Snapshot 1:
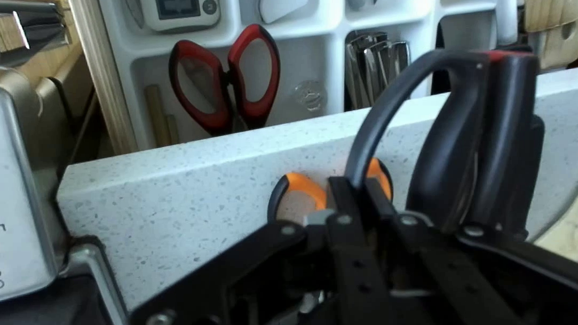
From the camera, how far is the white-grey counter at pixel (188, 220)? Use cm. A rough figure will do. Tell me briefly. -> It's about 25 centimeters away.
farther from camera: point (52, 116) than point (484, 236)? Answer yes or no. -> yes
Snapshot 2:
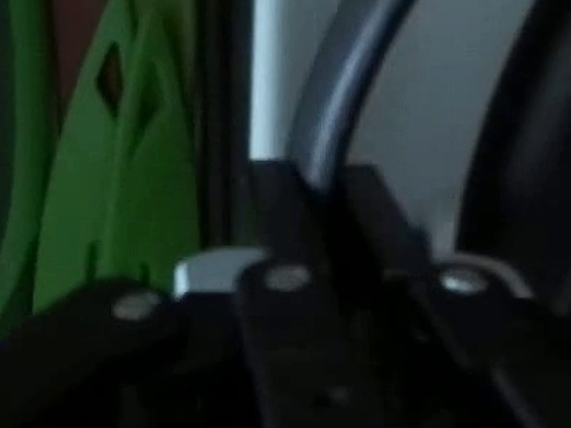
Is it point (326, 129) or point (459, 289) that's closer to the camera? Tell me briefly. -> Point (459, 289) is closest.
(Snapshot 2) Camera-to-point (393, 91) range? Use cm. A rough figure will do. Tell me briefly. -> Looks like 23 centimeters.
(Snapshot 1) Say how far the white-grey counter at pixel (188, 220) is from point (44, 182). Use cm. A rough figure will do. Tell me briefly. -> roughly 8 centimeters
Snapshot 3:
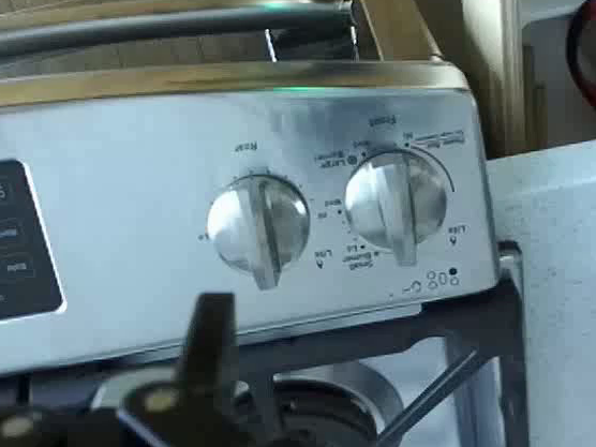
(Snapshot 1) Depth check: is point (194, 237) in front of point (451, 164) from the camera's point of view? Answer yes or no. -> no
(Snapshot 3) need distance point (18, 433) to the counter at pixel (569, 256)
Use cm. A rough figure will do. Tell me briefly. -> 39 centimeters or so.
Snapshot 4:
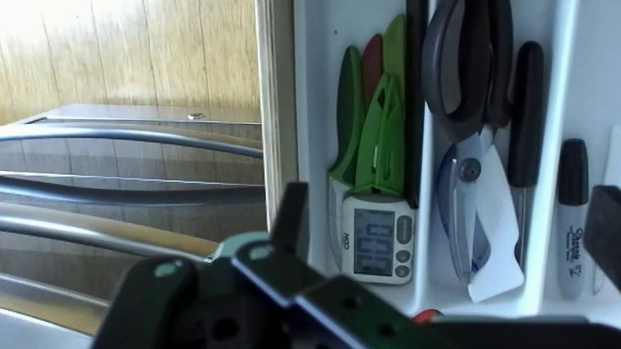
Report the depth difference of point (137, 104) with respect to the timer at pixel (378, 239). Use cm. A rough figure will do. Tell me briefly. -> Point (137, 104) sits 91 centimeters further back.
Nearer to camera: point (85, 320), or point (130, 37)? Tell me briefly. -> Point (85, 320) sits closer.
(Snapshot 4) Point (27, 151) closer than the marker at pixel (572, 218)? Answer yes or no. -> no
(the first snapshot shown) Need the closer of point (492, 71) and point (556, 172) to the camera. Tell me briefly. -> point (492, 71)
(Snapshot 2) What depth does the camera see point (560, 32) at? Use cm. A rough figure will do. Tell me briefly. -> Point (560, 32) sits about 18 centimeters away.
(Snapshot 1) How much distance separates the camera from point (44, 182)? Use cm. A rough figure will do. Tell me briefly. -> That's 21 centimeters.
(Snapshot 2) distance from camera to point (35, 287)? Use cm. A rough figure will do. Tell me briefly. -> The depth is 27 centimeters.
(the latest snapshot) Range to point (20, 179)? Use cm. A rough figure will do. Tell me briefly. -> Roughly 94 centimeters.
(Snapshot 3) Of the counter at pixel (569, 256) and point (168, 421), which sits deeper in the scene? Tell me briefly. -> The counter at pixel (569, 256) is farther.
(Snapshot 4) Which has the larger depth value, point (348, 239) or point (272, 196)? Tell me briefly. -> I'd go with point (348, 239).
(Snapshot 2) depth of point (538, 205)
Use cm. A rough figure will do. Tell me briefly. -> I'd say 18 centimeters.
